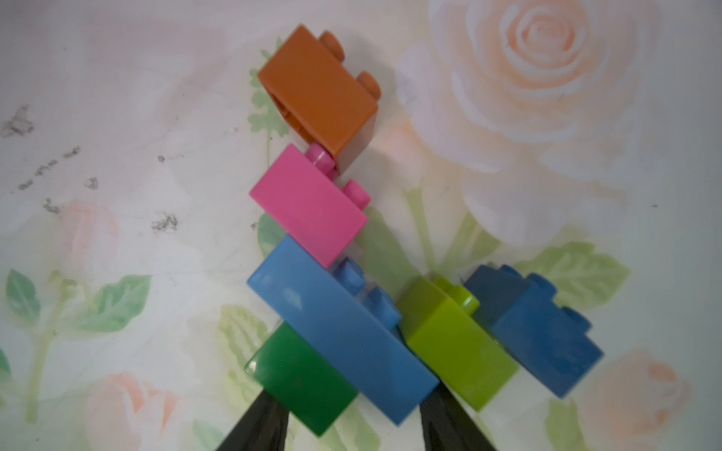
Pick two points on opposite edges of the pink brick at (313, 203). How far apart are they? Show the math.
Real size ≈ 3.2 cm
Edges: (270, 167), (354, 237)
Size in the image = sqrt((354 - 270)^2 + (237 - 167)^2) = 109 px
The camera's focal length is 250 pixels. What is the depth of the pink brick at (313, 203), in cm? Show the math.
Distance = focal length * real size / size in the image = 250 * 3.2 / 109 = 7.3 cm
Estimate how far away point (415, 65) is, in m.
0.103
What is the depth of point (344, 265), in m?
0.083
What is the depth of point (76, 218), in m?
0.109
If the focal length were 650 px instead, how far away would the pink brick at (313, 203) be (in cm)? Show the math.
Distance = focal length * real size / size in the image = 650 * 3.2 / 109 = 19.1 cm
